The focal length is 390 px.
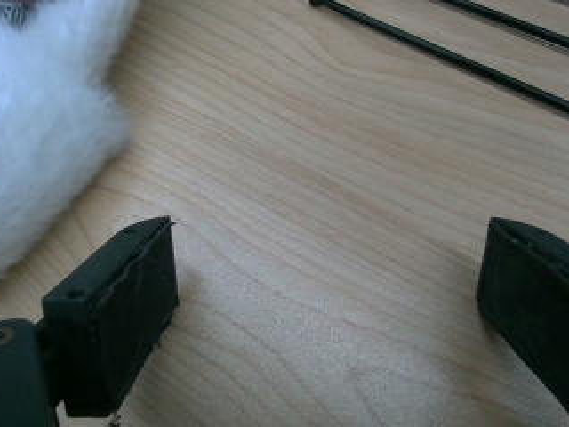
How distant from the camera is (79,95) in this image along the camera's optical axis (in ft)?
0.377

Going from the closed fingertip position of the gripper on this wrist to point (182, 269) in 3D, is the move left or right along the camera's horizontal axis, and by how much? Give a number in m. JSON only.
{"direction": "left", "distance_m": 0.039}

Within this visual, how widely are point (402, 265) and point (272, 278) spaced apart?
0.117ft

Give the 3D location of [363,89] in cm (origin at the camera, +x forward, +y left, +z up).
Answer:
(13.7, -2.8, 4.4)

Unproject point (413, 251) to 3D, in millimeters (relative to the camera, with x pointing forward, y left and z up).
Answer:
(107, -36, -11)

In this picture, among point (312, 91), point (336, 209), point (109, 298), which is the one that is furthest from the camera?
point (312, 91)

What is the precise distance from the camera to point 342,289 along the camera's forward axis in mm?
103

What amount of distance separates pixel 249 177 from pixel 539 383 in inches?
3.68

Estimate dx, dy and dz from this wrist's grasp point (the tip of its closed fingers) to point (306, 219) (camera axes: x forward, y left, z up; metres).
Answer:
(0.001, 0.005, 0.005)

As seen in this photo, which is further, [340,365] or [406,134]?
[406,134]

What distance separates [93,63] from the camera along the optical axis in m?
0.120

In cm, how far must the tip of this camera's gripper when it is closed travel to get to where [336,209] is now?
0.9

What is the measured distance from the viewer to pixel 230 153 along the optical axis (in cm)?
12.5

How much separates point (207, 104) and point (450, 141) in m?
0.083

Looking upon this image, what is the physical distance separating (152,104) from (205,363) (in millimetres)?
90

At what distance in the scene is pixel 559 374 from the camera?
65 mm

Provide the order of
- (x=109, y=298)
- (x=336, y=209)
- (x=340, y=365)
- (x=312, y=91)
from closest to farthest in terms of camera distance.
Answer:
1. (x=109, y=298)
2. (x=340, y=365)
3. (x=336, y=209)
4. (x=312, y=91)

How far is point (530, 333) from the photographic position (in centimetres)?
7.1

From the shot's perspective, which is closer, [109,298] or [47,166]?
[109,298]

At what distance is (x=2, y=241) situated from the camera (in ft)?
0.331

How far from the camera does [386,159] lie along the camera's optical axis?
0.122 m

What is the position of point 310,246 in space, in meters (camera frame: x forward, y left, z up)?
(0.109, -0.007, -0.009)

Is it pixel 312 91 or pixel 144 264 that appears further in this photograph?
pixel 312 91

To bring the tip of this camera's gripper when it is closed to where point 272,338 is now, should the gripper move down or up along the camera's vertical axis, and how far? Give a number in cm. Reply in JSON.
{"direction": "down", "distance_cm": 2.5}

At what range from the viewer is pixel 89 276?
64 mm

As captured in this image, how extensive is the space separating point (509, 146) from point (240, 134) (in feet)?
0.288
